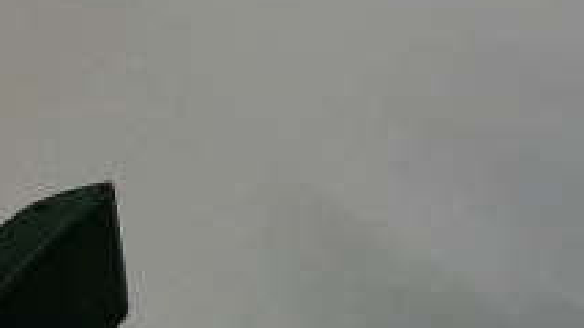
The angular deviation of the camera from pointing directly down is 38°.
